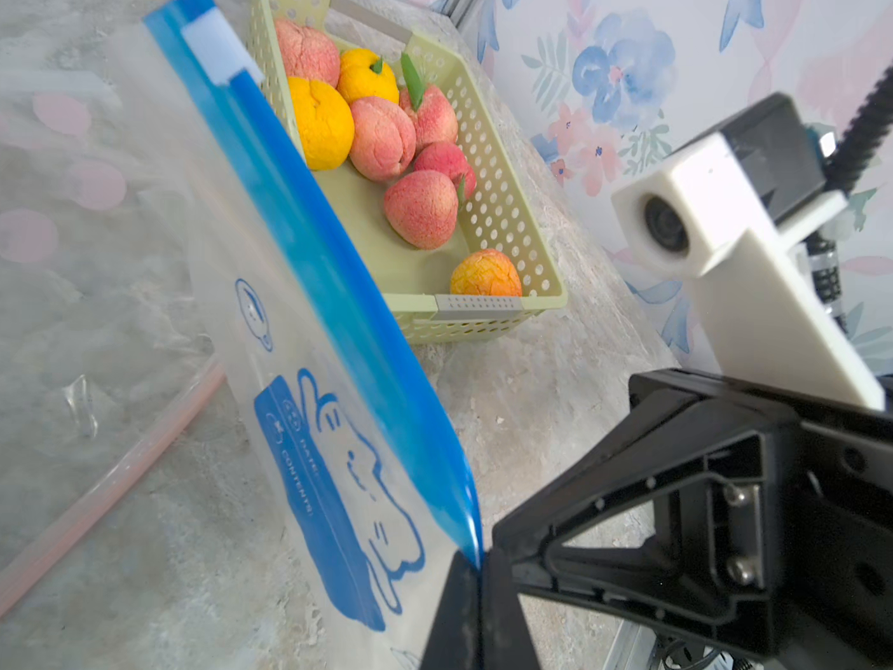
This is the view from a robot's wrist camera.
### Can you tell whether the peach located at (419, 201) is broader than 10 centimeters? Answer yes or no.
No.

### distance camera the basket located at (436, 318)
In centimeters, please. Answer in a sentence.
From the lens, the basket located at (436, 318) is about 27.8 centimeters away.

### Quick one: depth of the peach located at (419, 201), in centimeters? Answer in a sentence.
The peach located at (419, 201) is at a depth of 35.4 centimeters.

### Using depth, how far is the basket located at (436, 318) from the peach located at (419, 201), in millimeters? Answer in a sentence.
The actual distance between the basket located at (436, 318) and the peach located at (419, 201) is close to 120 millimeters.

